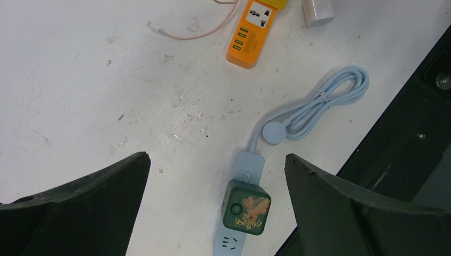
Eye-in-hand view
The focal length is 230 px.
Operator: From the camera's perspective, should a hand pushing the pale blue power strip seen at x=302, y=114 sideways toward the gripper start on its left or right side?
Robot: right
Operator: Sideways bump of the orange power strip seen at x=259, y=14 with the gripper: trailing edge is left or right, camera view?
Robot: left
